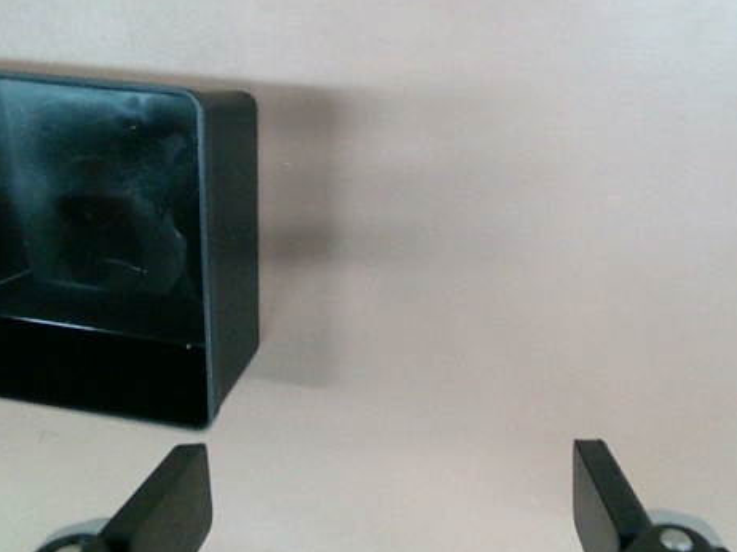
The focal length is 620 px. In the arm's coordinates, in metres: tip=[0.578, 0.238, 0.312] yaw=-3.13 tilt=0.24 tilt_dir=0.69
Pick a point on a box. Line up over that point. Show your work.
Box: at (94, 209)
Going straight down, the gripper lands at: (492, 198)
Error right in the picture ≈ -0.325 m
Error up in the picture ≈ -0.014 m
Picture right, in the arm's axes = (cos(yaw), sin(yaw)) = (cos(-3.13), sin(-3.13)) = (-1.000, -0.012)
Picture up, in the arm's axes = (-sin(yaw), cos(yaw)) = (0.012, -1.000)
Move = error right · picture right + error up · picture up = -0.325 · (-1.000, -0.012) + (-0.014) · (0.012, -1.000) = (0.325, 0.018) m
Goal = tip + move = (0.578, 0.238) + (0.325, 0.018) = (0.903, 0.256) m
Length of the move = √(0.325² + 0.018²) = 0.325 m
Already lined up (within 0.02 m)? 0.325 ≥ 0.02, so no
